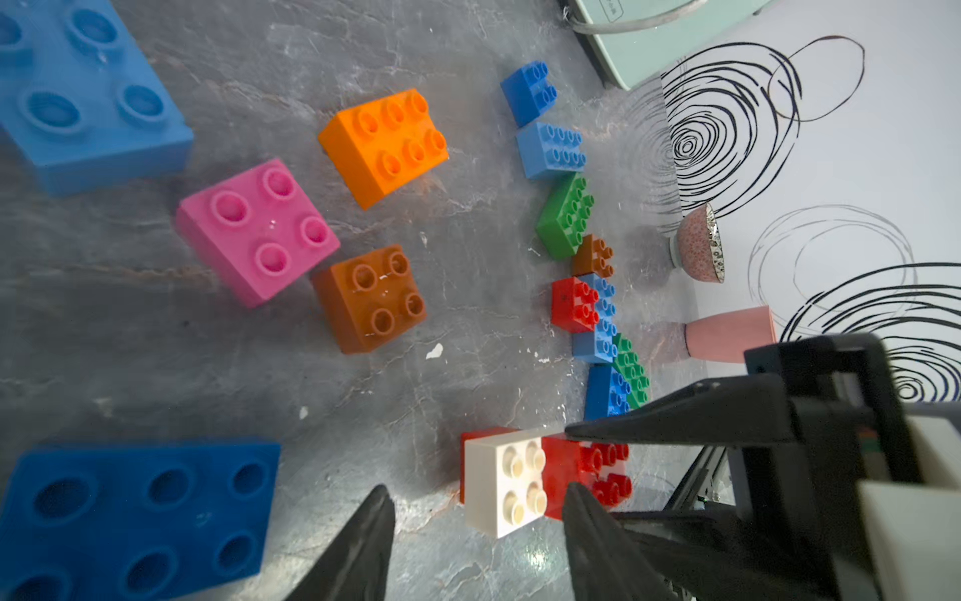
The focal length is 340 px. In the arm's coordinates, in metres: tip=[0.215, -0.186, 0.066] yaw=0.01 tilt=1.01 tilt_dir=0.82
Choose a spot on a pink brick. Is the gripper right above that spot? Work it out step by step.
Pink brick: pixel (252, 224)
Spot straight below the gripper: (366, 460)
Gap right in the image ≈ -0.052 m
Gap up in the image ≈ 0.073 m
Image right, in the arm's axes = (cos(yaw), sin(yaw)) = (cos(0.01), sin(0.01)) = (1.000, 0.010)
Image up, in the arm's axes = (-sin(yaw), cos(yaw)) = (-0.010, 1.000)
Move = gap right × image right + gap up × image up = -0.052 × (1.000, 0.010) + 0.073 × (-0.010, 1.000) = (-0.053, 0.072) m
New position = tip + move = (0.215, -0.186) + (-0.053, 0.072) = (0.162, -0.114) m
Length of the move = √((-0.053)² + 0.072²) = 0.089 m
Lined up (within 0.02 m)? 0.089 ≥ 0.02, so no
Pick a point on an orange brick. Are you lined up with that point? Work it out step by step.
Orange brick: pixel (382, 140)
Spot straight below the gripper: (366, 460)
Gap right in the image ≈ -0.011 m (as if seen from straight overhead; perspective puts the point's pixel right of the landing spot)
Gap up in the image ≈ 0.120 m
Image right, in the arm's axes = (cos(yaw), sin(yaw)) = (cos(0.01), sin(0.01)) = (1.000, 0.010)
Image up, in the arm's axes = (-sin(yaw), cos(yaw)) = (-0.010, 1.000)
Move = gap right × image right + gap up × image up = -0.011 × (1.000, 0.010) + 0.120 × (-0.010, 1.000) = (-0.012, 0.120) m
New position = tip + move = (0.215, -0.186) + (-0.012, 0.120) = (0.203, -0.066) m
Length of the move = √((-0.012)² + 0.120²) = 0.121 m
Lined up (within 0.02 m)? 0.121 ≥ 0.02, so no
